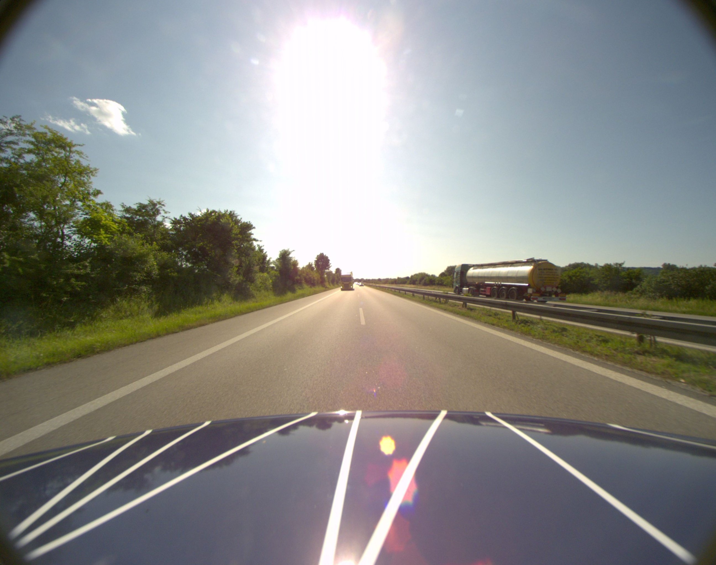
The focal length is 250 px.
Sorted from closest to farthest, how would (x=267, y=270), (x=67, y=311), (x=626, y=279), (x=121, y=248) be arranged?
1. (x=67, y=311)
2. (x=121, y=248)
3. (x=626, y=279)
4. (x=267, y=270)

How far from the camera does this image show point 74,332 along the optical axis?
858cm

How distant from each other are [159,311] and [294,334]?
8834 mm

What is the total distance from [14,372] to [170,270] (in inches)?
438

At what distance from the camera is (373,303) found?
61.2ft

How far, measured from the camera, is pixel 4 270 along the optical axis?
7.18 m

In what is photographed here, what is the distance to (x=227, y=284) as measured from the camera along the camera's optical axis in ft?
70.3

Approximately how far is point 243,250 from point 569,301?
1224 inches

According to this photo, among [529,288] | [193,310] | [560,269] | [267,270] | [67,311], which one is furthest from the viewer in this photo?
[267,270]

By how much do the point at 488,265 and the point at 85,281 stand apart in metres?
30.4

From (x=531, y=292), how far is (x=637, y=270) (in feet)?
64.4

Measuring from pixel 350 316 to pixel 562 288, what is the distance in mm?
13384

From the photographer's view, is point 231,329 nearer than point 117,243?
Yes

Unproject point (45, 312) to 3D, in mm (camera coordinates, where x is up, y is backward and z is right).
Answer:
(-908, -8515, -10622)

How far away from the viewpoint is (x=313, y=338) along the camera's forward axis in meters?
7.61

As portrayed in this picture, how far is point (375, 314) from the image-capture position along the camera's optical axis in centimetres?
1274

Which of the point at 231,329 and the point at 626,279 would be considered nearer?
the point at 231,329

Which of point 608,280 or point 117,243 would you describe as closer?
point 117,243

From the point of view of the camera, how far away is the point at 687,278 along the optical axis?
2049cm

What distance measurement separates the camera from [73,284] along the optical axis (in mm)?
8825

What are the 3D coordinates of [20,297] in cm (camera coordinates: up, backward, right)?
(-37, -784, -1057)

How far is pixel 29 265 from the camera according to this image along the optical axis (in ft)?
25.0

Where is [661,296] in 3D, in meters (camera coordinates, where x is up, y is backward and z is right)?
(-0.96, -22.14, 26.60)
